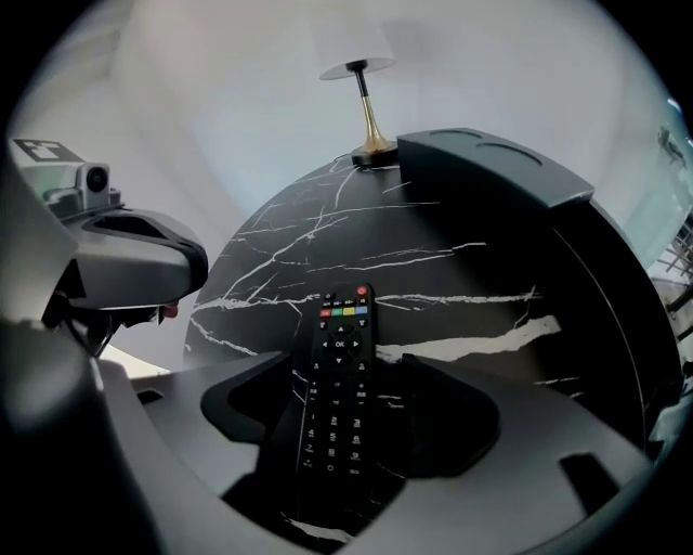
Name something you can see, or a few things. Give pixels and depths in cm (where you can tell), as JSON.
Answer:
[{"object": "dark teal container", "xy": [509, 173]}, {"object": "black marble table", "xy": [325, 240], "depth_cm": 20.1}, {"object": "black remote control", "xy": [338, 396], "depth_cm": 9.0}, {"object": "lamp", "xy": [368, 108]}]

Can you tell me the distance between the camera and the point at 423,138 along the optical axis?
0.175m

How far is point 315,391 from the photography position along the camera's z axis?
9.4cm

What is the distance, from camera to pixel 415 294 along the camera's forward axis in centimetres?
12.4

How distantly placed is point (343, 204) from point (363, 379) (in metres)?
0.233

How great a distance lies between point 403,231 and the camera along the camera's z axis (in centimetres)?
17.1

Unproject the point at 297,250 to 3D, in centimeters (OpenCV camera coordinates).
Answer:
(-6.5, -3.2, 20.5)

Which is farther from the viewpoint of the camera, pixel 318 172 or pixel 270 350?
pixel 318 172

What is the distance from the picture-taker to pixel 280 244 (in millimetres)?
228

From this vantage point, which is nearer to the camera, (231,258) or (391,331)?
(391,331)

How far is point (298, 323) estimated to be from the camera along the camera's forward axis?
140 millimetres

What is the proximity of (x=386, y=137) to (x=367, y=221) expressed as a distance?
40.7cm

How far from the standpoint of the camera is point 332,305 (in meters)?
0.121

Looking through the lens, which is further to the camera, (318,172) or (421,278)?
(318,172)

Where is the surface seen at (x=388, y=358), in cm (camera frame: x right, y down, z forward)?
(2.7, 5.6, 10.2)

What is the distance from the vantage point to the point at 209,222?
2.212 feet

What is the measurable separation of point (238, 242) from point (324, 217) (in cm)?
19.0
